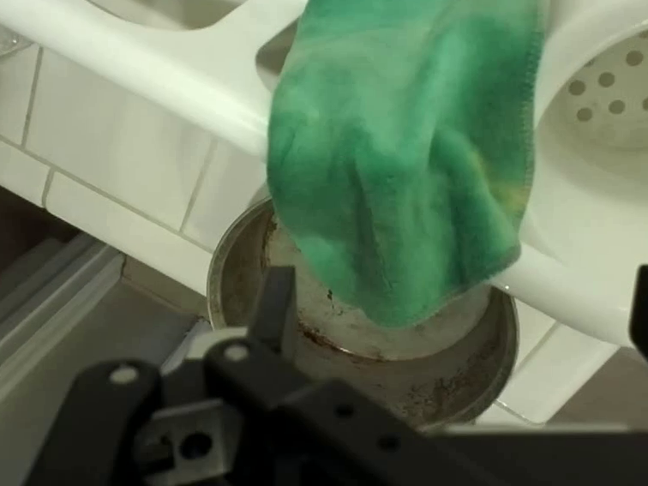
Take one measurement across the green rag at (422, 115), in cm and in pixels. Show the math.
Actual size ≈ 7.9 cm
Edges: (273, 100), (531, 127)
Apparent size = √((531 − 273)² + (127 − 100)²) = 259 px
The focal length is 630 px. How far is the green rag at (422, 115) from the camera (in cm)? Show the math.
Depth = focal length × actual size / apparent size = 630 × 7.9 / 259 = 19.2 cm
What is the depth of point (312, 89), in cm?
19.8
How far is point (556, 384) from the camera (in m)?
0.372
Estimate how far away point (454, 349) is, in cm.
36.5
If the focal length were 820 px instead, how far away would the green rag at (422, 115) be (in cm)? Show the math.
Depth = focal length × actual size / apparent size = 820 × 7.9 / 259 = 25.0 cm
